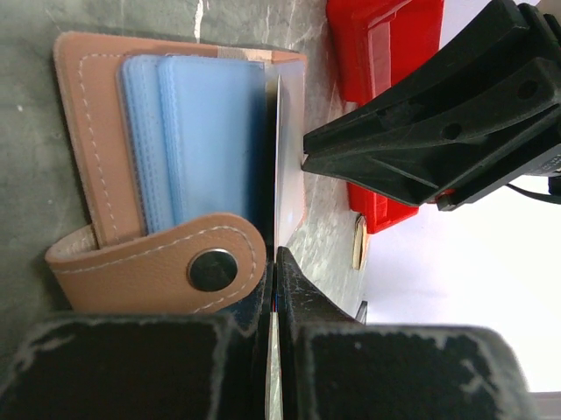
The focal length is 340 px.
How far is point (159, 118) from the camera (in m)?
0.087
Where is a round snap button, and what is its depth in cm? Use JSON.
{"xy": [213, 269], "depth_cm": 8.0}
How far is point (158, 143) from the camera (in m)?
0.088
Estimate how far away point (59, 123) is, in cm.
7.3
